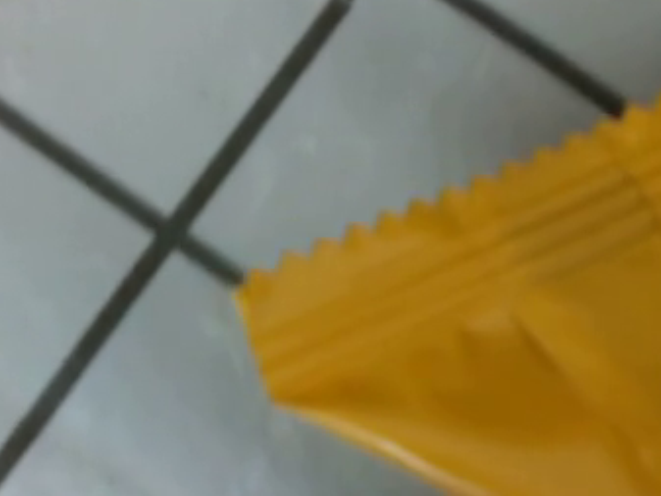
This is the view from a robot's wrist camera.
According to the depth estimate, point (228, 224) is 13.5 cm from the camera.
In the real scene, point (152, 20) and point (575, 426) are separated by 6.6 cm, point to point.
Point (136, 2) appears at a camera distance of 13.7 cm.
